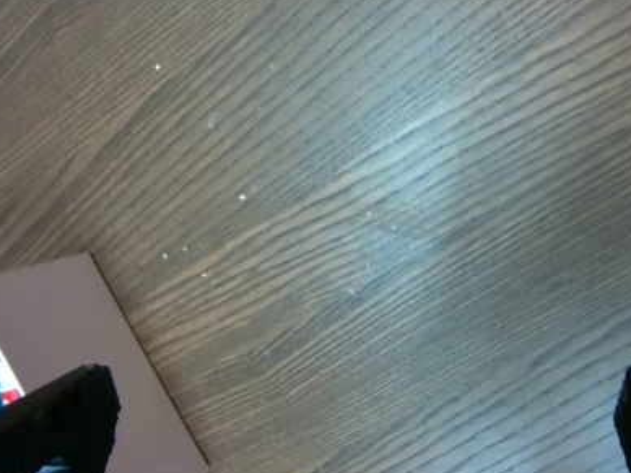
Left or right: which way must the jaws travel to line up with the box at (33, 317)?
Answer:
Left
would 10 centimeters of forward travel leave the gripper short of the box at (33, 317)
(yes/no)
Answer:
Yes
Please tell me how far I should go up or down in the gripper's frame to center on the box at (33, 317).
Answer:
12.7 centimeters down
